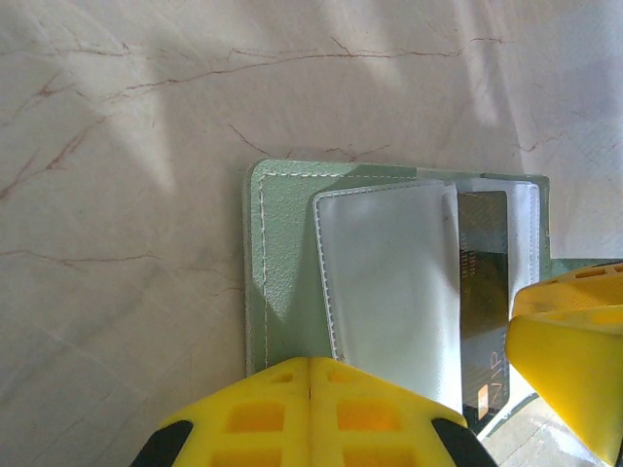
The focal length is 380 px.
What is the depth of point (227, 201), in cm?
8.5
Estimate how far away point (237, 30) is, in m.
0.086
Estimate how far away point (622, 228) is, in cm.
29.0
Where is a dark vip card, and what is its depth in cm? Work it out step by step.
Location: (483, 219)
Endpoints: (482, 192), (487, 423)
Span in pixels = sqrt((487 - 482)^2 + (423 - 192)^2) = 231 px
Real span: about 8.8 cm
Distance = focal length * real span / span in pixels = 380 * 8.8 / 231 = 14.5 cm
